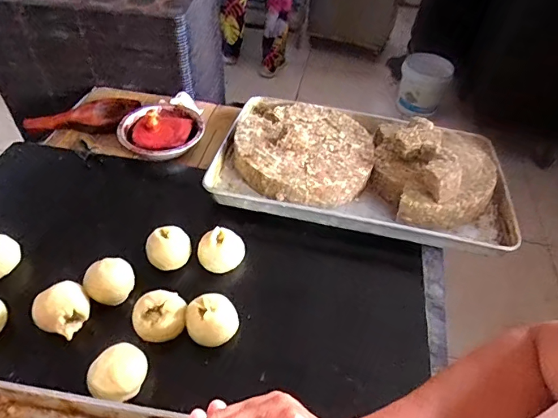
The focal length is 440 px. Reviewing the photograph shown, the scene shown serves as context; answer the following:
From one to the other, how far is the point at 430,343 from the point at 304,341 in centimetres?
21.8

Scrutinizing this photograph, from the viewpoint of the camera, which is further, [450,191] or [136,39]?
[136,39]

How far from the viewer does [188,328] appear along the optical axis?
66.8 centimetres

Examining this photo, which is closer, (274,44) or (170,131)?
(170,131)

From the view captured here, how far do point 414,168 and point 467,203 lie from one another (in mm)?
138

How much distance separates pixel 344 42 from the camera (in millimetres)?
2734

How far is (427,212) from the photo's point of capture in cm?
85.4

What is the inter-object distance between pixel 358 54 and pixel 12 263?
93.42 inches

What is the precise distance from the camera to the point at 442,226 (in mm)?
872

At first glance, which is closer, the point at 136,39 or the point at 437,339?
the point at 437,339

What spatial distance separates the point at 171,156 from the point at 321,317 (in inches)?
18.58

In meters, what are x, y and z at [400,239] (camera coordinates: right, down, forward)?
(0.233, 0.059, 0.844)

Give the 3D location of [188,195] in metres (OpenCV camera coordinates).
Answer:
(-0.189, -0.029, 0.920)

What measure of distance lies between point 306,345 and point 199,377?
0.172 m

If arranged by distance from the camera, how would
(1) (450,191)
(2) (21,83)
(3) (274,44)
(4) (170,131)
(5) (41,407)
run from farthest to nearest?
(3) (274,44)
(2) (21,83)
(4) (170,131)
(1) (450,191)
(5) (41,407)

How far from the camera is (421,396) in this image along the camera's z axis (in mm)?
356

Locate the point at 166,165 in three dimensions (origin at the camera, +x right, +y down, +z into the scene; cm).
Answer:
(-25.1, -9.6, 97.4)

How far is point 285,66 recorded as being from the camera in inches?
107.72

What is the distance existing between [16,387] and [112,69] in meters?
0.869

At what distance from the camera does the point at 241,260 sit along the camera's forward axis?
0.773m

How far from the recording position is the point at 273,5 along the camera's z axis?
2390 mm

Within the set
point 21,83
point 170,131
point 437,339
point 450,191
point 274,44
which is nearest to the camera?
point 437,339

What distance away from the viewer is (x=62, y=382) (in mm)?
659
